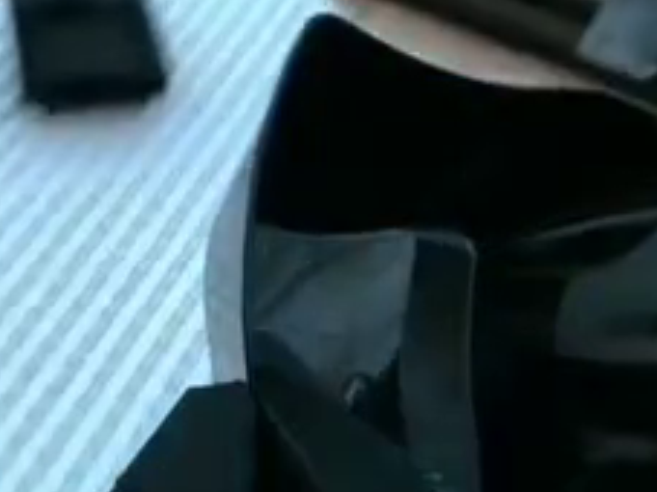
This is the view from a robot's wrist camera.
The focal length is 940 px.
The depth of the surface at x=597, y=7 is 70 cm.
The depth of the surface at x=18, y=44 is 38 cm.
The depth of the surface at x=21, y=189 is 36 cm.
The depth of the surface at x=125, y=429 is 30 cm.
The depth of the surface at x=230, y=56 is 43 cm.
The depth of the surface at x=88, y=467 is 29 cm.
The depth of the surface at x=105, y=487 is 29 cm.
Measured in 3D, the distance from the surface at x=230, y=56 to the surface at x=18, y=44 is 10 cm.
